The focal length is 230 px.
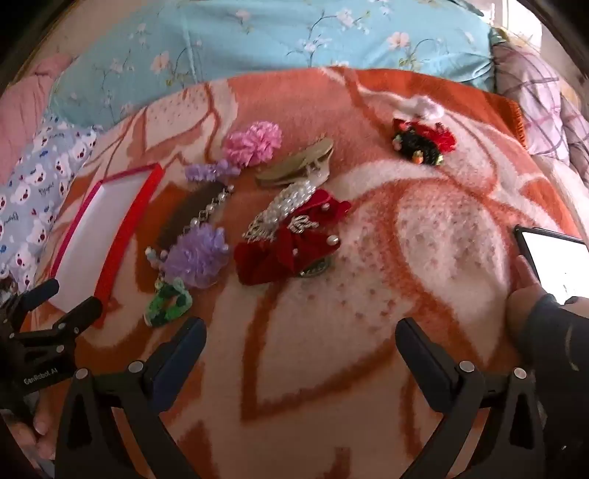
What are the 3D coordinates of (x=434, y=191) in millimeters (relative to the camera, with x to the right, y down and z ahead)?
(159, -73, 226)

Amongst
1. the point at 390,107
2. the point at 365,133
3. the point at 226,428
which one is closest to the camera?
the point at 226,428

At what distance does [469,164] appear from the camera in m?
0.243

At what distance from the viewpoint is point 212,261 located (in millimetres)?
203

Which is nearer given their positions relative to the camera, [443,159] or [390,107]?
[443,159]

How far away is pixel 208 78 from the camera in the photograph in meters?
0.398

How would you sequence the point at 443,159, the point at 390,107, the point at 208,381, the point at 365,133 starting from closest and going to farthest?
the point at 208,381, the point at 443,159, the point at 365,133, the point at 390,107

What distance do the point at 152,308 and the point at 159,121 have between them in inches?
18.75

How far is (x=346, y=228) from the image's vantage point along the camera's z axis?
222 millimetres

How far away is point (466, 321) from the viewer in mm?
138

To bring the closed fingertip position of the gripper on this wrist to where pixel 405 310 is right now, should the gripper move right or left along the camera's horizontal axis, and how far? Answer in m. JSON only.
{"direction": "right", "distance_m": 0.079}

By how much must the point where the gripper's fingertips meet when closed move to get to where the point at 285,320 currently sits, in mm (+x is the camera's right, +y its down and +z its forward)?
(-12, 16, 43)

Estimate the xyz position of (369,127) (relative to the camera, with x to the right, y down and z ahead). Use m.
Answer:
(0.107, -0.192, 0.298)

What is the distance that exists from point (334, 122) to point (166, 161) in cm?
31.7

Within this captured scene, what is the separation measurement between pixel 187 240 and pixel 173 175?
19.8cm

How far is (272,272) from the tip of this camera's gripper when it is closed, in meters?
0.050

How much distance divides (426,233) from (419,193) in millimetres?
54

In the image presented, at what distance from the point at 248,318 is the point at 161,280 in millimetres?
145

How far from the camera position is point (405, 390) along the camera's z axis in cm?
12.6

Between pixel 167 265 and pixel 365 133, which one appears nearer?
pixel 167 265

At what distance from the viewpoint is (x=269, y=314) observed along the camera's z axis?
17.9 centimetres

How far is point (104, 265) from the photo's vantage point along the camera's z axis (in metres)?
0.216

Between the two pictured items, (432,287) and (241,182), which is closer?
(432,287)

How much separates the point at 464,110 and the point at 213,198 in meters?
0.529

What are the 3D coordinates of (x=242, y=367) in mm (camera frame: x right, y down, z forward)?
(-44, 88, 155)

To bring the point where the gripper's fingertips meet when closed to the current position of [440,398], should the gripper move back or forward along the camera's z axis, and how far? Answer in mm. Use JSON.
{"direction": "back", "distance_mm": 71}

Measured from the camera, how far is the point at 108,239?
27.8 cm
